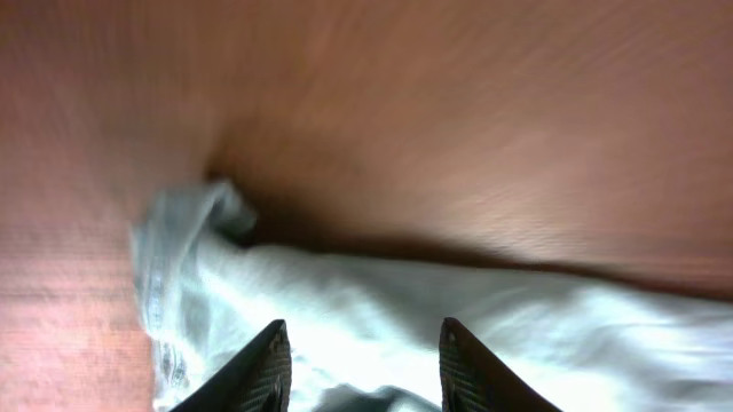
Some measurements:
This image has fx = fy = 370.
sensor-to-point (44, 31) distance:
12.1 centimetres
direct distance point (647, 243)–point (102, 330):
25.5 centimetres
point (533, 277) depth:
17.7 centimetres
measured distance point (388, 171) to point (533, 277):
8.9 centimetres
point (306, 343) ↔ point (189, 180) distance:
8.2 centimetres
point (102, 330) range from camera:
16.1 centimetres
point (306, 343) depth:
15.7 centimetres
